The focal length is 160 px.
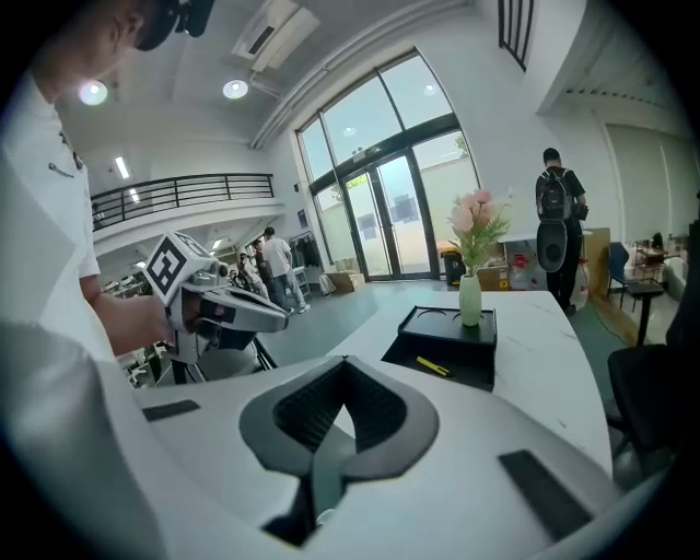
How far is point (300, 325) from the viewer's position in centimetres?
254.8

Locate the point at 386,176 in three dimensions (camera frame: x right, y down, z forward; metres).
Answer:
(0.751, -1.930, 2.876)

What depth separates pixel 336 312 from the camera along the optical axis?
2.718 m

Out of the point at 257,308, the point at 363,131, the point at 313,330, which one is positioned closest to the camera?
the point at 257,308

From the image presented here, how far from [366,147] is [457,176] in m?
1.813

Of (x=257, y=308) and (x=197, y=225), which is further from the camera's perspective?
(x=197, y=225)

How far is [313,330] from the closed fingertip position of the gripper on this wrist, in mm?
2328

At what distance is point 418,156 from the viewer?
95.24 inches

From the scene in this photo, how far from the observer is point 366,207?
3.309 metres

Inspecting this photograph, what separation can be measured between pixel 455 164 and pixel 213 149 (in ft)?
17.902

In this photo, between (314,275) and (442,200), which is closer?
(442,200)

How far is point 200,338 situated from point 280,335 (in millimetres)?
2492

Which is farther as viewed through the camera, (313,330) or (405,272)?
(405,272)

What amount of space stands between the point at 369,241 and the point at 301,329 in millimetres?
2274

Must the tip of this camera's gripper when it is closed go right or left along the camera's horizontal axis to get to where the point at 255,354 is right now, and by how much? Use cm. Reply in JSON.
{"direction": "left", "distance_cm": 63.2}

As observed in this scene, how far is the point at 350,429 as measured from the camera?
0.252 metres

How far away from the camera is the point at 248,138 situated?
346.5 cm

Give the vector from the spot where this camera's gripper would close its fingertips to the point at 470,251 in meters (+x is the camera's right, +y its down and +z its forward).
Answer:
(0.272, -0.108, 0.201)

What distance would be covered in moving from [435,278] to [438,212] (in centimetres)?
119.0

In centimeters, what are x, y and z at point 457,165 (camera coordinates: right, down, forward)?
(178.5, -180.0, 210.0)

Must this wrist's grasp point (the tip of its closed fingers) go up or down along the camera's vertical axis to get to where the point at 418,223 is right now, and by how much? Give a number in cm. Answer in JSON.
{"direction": "up", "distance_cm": 101.9}

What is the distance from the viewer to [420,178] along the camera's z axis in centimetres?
249.9

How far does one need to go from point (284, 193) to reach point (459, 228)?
4843 mm

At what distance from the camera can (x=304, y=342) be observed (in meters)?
2.008

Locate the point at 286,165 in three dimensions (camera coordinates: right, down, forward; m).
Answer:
(-1.653, -2.973, 3.810)

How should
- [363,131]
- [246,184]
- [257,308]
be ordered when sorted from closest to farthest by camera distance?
1. [257,308]
2. [363,131]
3. [246,184]

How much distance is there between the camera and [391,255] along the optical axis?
331.8cm
